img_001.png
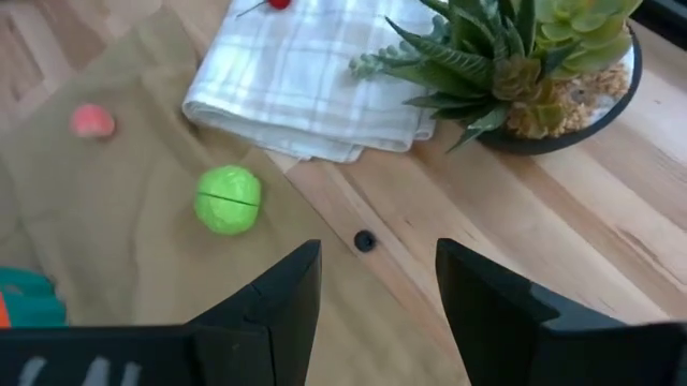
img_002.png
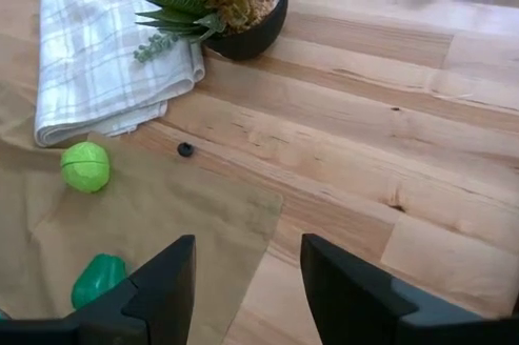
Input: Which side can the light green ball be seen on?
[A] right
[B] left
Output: [B]
